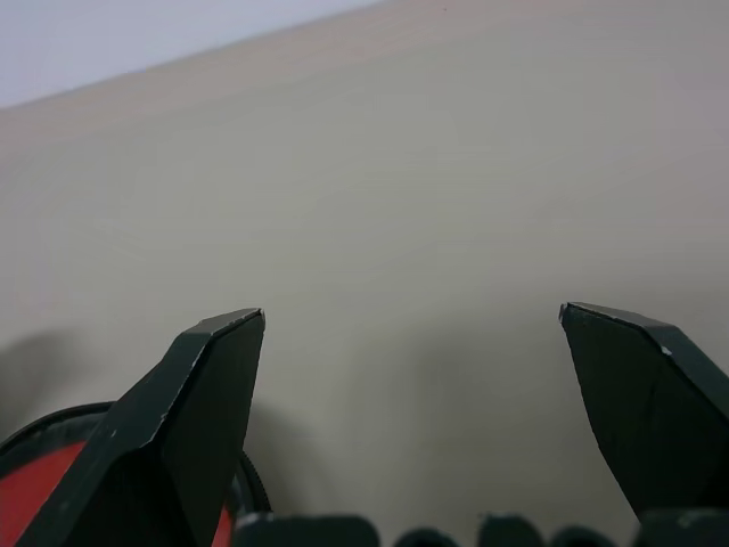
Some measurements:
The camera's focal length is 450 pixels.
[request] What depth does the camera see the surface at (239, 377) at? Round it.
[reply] 8 cm
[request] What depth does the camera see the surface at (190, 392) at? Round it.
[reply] 6 cm
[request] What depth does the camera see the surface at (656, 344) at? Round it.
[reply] 7 cm
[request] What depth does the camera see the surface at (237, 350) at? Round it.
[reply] 8 cm
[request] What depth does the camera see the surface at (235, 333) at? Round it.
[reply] 8 cm
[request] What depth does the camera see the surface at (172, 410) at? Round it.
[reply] 6 cm
